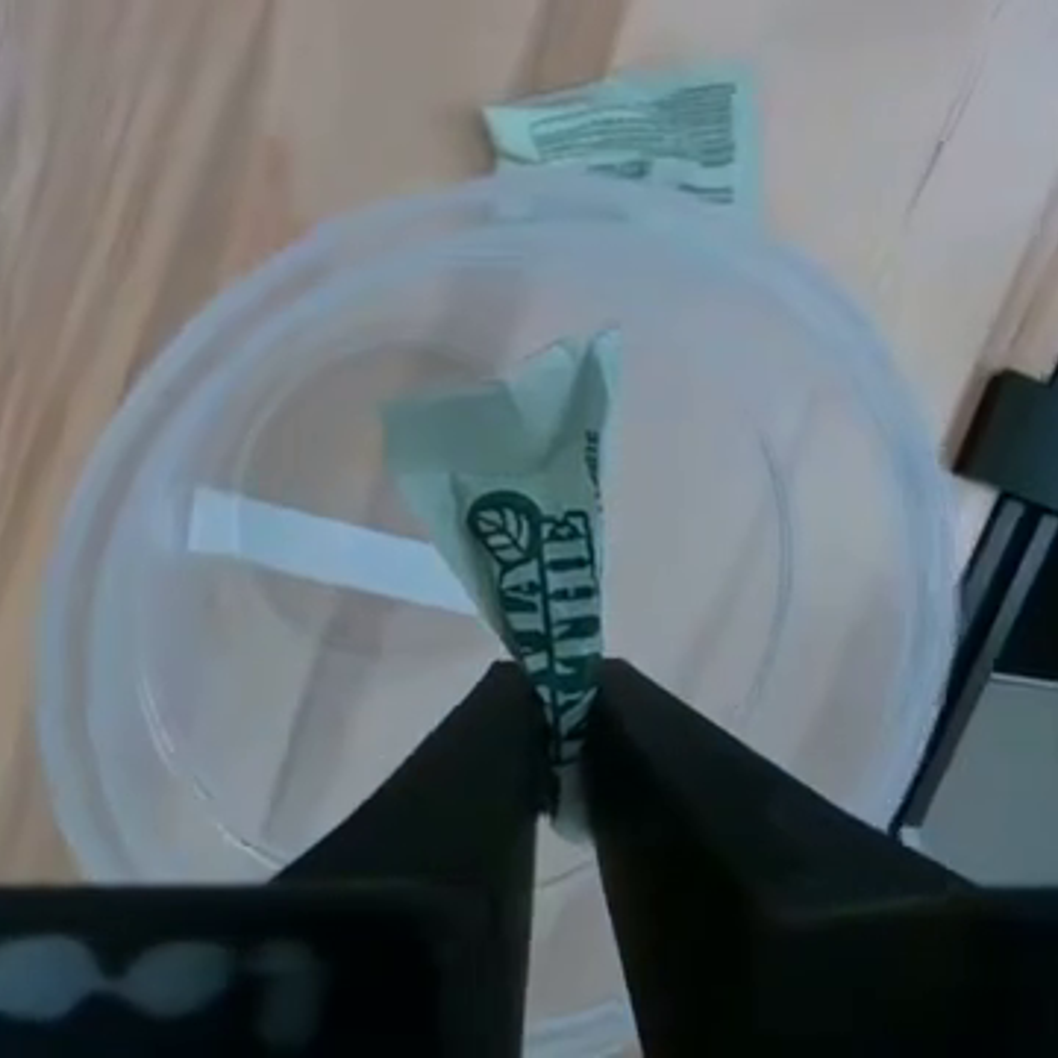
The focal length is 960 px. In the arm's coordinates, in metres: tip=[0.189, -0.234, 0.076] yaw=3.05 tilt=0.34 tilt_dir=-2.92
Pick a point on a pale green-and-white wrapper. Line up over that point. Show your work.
Pale green-and-white wrapper: at (518, 530)
Going straight down, the gripper lands at: (407, 544)
Error right in the image ≈ -0.006 m, ignoring height (the point only appears right of the landing spot because of the viewpoint)
Error up in the image ≈ 0.022 m
Image right, in the arm's axes = (cos(yaw), sin(yaw)) = (cos(3.05), sin(3.05)) = (-0.996, 0.091)
Image up, in the arm's axes = (-sin(yaw), cos(yaw)) = (-0.091, -0.996)
Move = error right * image right + error up * image up = -0.006 * (-0.996, 0.091) + 0.022 * (-0.091, -0.996) = (0.004, -0.022) m
New position = tip + move = (0.189, -0.234) + (0.004, -0.022) = (0.193, -0.256) m
Distance to move = sqrt(0.004^2 + (-0.022)^2) = 0.022 m
Lined up already (within 0.02 m)? 0.022 >= 0.02, so no
